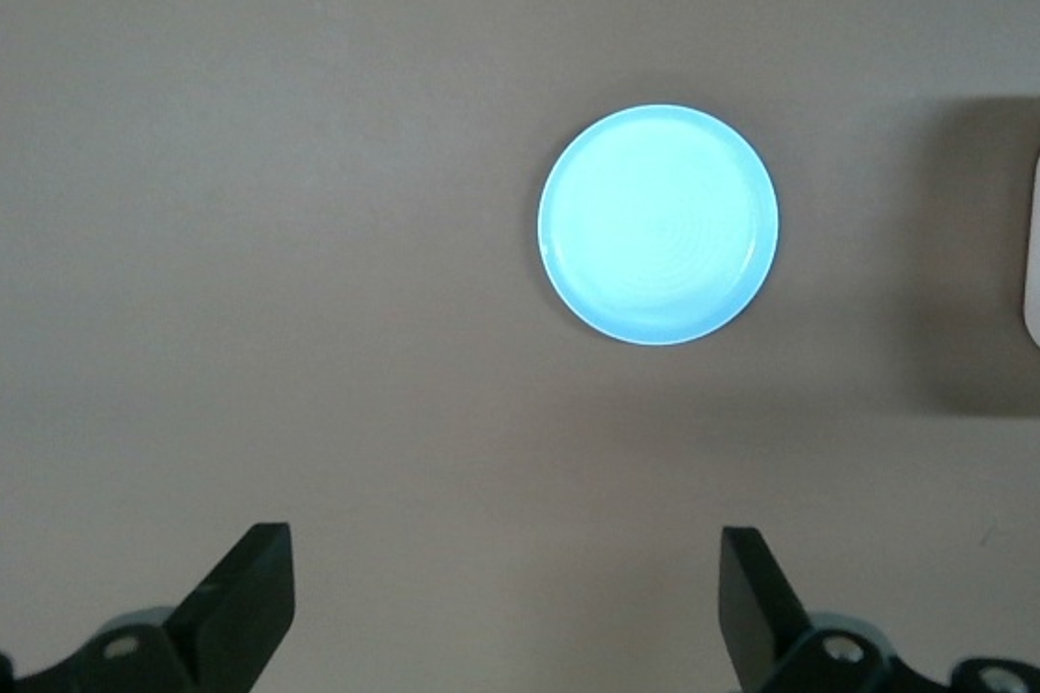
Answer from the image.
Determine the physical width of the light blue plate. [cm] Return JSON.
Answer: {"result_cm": 18.7}
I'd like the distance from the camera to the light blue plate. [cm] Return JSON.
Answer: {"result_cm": 57.6}
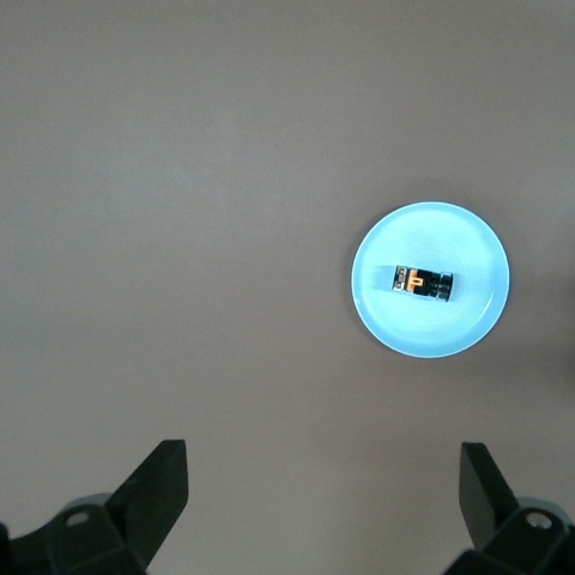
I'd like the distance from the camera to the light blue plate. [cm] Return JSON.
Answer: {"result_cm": 55.8}
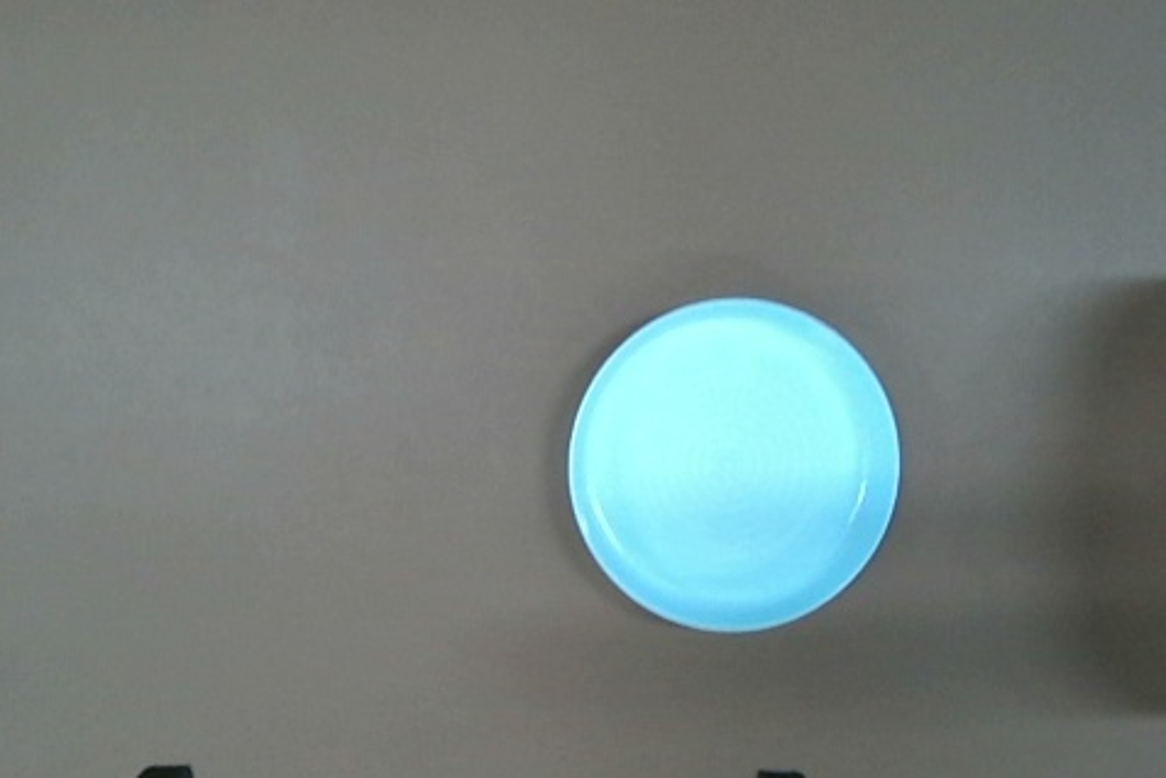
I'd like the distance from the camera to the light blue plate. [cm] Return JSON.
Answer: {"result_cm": 54.5}
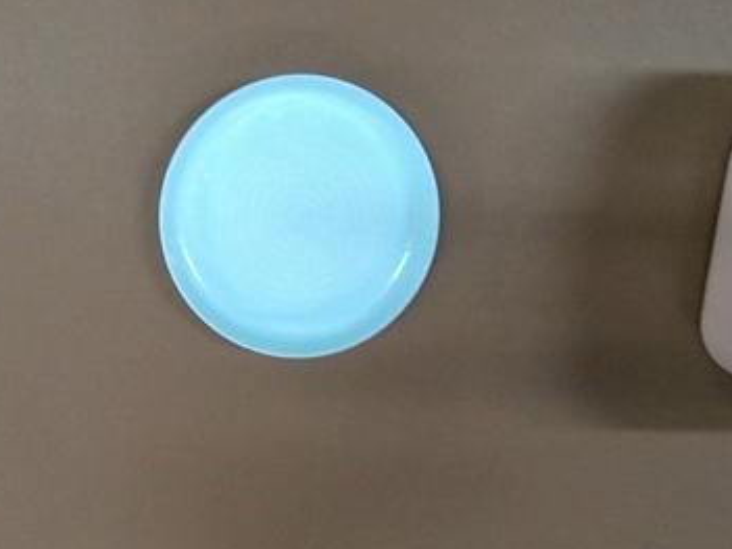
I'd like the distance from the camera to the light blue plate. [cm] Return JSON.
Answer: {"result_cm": 54.5}
